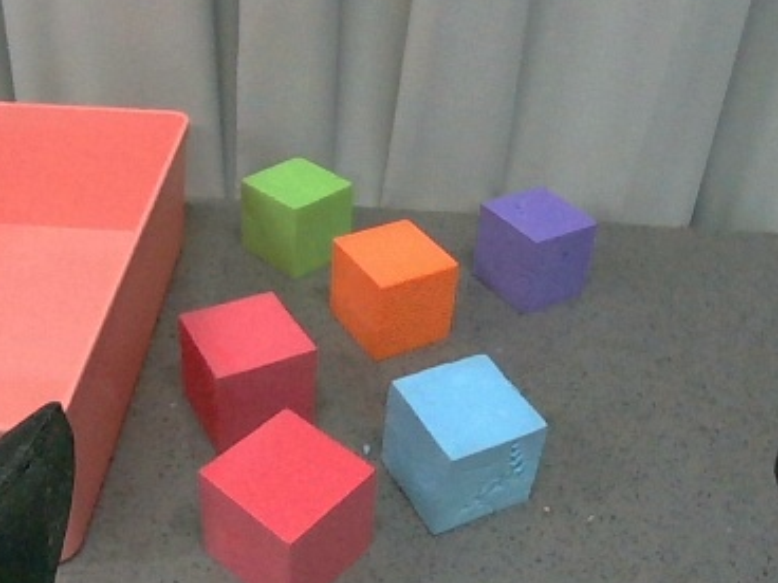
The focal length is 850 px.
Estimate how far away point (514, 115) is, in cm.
68.7
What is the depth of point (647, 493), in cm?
46.9
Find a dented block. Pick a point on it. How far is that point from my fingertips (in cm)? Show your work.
Where the fingertips would meet: pixel (426, 435), depth ~ 10.2 cm
Dented block: pixel (461, 450), depth ~ 40.7 cm
Ahead = object depth - fingertip depth = 40.7 - 10.2 = 30.5 cm
Right of the fingertips ~ 4.8 cm
Down from the fingertips ~ 6.3 cm
Straight-line distance = sqrt(ahead**2 + right**2 + down**2) = sqrt(30.5**2 + 4.8**2 + 6.3**2) = 31.5 cm
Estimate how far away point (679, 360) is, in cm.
57.3
